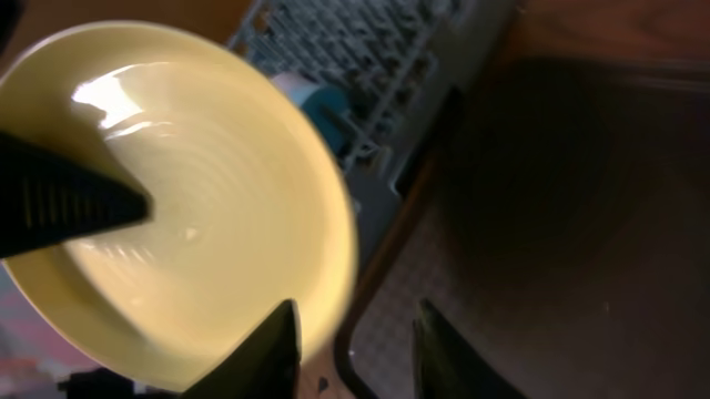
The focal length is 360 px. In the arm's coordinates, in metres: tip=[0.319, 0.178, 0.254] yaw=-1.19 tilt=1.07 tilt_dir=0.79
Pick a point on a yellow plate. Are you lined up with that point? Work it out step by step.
Yellow plate: pixel (102, 289)
Spot straight below the gripper: (550, 376)
Offset right in the image ≈ -0.178 m
Offset up in the image ≈ 0.037 m
Image right, in the arm's axes = (cos(yaw), sin(yaw)) = (cos(-1.19), sin(-1.19)) = (0.372, -0.928)
Image up, in the arm's axes = (-sin(yaw), cos(yaw)) = (0.928, 0.372)
Move = offset right * image right + offset up * image up = -0.178 * (0.372, -0.928) + 0.037 * (0.928, 0.372) = (-0.032, 0.179) m
New position = tip + move = (0.319, 0.178) + (-0.032, 0.179) = (0.287, 0.357) m
Length of the move = sqrt((-0.032)^2 + 0.179^2) = 0.182 m
Lined up (within 0.02 m)? 0.182 >= 0.02, so no
